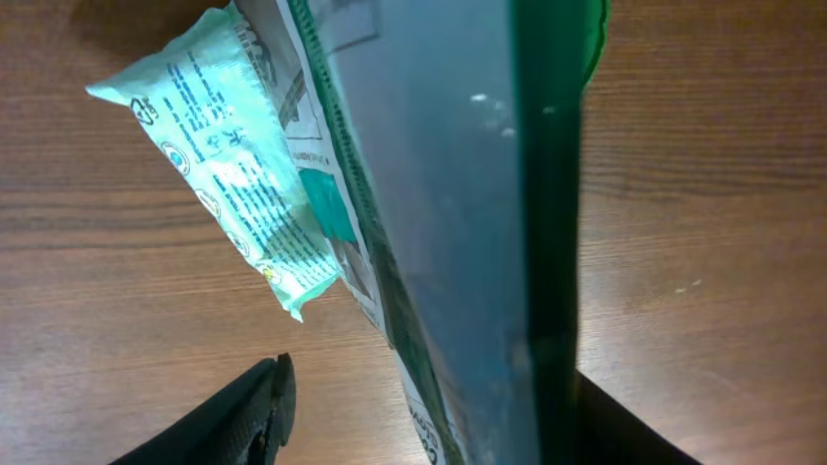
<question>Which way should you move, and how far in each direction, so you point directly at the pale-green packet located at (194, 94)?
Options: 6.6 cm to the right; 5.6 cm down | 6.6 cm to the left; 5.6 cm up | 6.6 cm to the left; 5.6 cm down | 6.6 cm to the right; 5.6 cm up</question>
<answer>6.6 cm to the left; 5.6 cm up</answer>
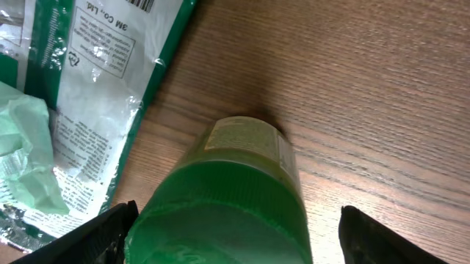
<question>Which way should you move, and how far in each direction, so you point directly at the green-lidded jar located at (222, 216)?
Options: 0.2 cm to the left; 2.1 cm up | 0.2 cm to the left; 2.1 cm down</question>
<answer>0.2 cm to the left; 2.1 cm up</answer>
